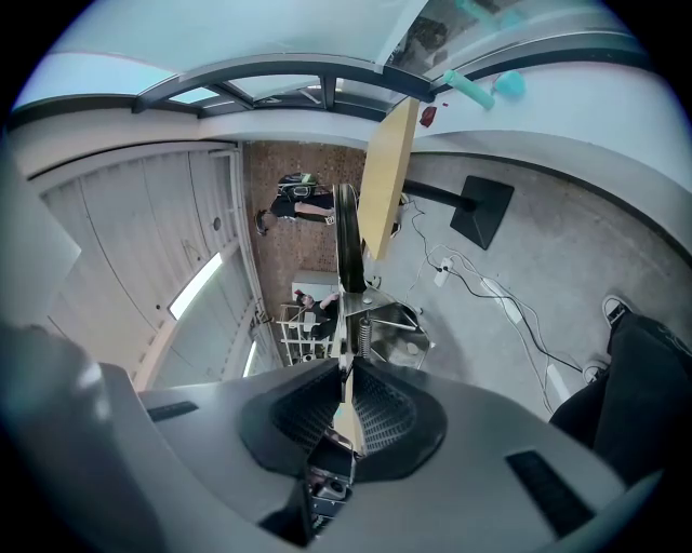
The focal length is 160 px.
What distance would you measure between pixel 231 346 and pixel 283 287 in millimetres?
1931

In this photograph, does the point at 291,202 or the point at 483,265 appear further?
the point at 291,202

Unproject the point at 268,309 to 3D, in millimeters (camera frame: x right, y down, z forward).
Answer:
(-2378, 1021, 4677)

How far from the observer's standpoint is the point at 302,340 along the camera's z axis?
4690mm

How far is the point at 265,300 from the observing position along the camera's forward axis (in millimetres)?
4437

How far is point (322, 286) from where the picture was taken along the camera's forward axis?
11.548 feet

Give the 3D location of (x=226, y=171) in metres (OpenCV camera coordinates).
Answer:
(-2.246, -1.971, 2.344)

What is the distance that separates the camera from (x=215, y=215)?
2371 mm

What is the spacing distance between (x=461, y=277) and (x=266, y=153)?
3.342 m

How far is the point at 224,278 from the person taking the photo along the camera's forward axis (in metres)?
2.923

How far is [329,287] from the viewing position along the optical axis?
11.659 ft

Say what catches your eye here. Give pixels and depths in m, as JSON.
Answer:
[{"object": "table", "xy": [385, 184], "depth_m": 0.529}]

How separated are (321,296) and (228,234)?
7.933 feet

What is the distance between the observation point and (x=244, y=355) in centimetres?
374.3

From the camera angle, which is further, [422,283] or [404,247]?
[404,247]

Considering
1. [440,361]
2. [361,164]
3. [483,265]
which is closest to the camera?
[483,265]

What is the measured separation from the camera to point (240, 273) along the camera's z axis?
3.611 m

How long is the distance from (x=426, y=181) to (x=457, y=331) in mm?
1377
